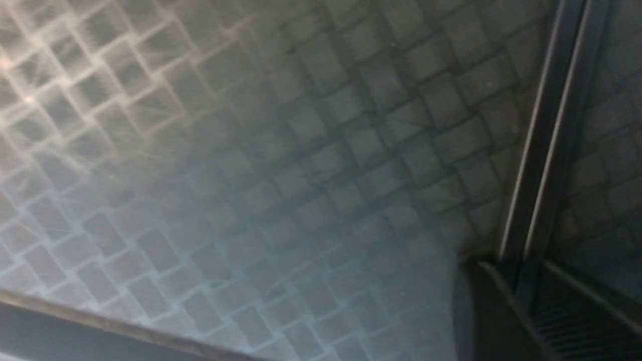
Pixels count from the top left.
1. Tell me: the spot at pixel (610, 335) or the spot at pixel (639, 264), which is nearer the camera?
spot at pixel (610, 335)
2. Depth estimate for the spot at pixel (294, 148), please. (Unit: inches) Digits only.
4
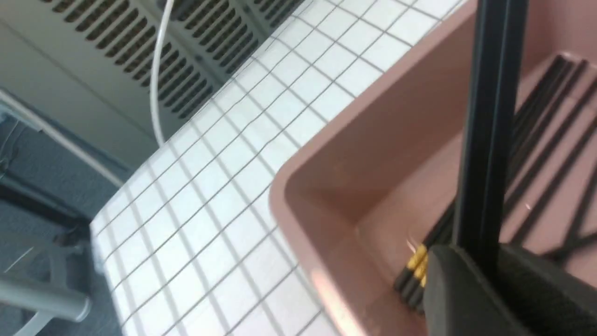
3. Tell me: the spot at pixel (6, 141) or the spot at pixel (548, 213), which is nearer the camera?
spot at pixel (548, 213)
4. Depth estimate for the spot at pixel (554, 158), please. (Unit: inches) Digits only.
12
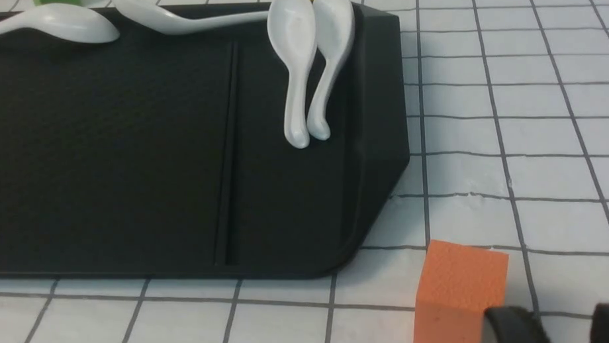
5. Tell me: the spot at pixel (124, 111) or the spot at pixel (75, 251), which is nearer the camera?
spot at pixel (75, 251)
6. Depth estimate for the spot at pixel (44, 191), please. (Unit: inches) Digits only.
14
